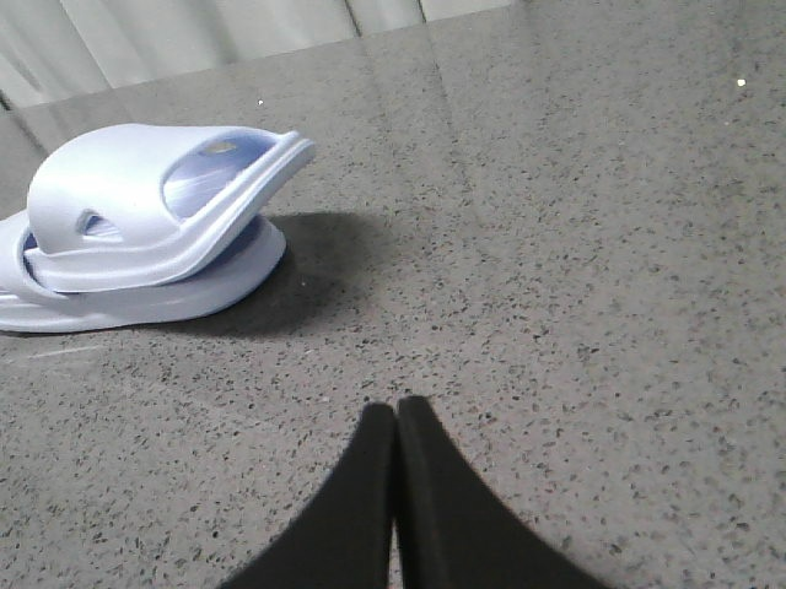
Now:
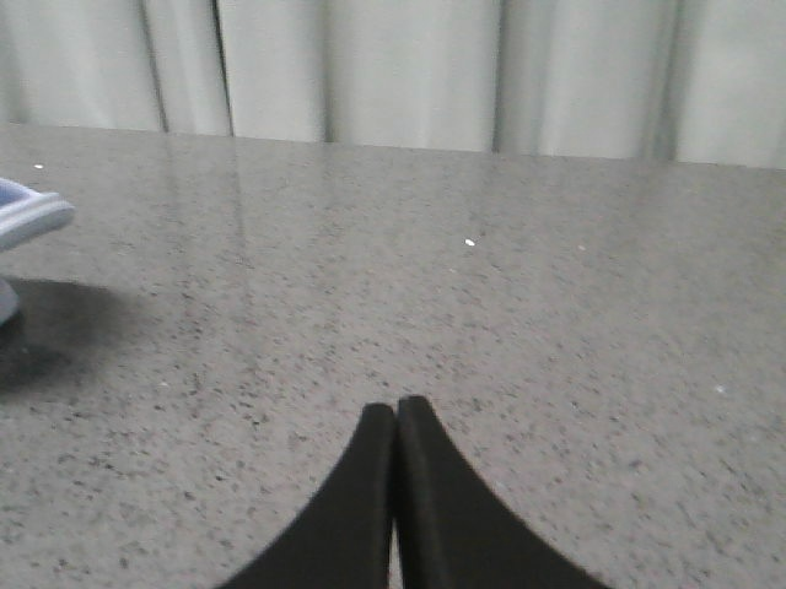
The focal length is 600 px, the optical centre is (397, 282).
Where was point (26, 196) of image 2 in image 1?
[275, 142]
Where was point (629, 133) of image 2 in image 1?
out of view
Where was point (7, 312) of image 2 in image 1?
[281, 251]
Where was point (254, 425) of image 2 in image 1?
[536, 338]
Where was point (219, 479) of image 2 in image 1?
[515, 398]
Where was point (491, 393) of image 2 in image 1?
out of view
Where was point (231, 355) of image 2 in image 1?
[490, 265]
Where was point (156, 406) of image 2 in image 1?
[433, 327]
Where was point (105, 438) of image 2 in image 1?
[396, 362]
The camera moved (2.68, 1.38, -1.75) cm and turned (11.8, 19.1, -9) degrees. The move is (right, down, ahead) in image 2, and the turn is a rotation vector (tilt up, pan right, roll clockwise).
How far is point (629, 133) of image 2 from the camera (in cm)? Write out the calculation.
In image 1: out of view, so can't triangulate
Depth ≈ 54.9 cm
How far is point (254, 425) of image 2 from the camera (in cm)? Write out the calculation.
In image 1: (536, 338)
Lens distortion: small
Corrected for the turn = (536, 338) rotated by (-11.8, -19.1, 9) degrees = (314, 471)
Parallax in x = 314 - 254 = 60 px
Pixels from centre = 314 - 397 = -83 px
Depth = (focal length · move right - pixels from centre · move ahead) / parallax = (600 · 2.68 - (-83) · (-1.75)) / 60 = (1608 - 145.25) / 60 = 1462.75 / 60 = 24.4 cm
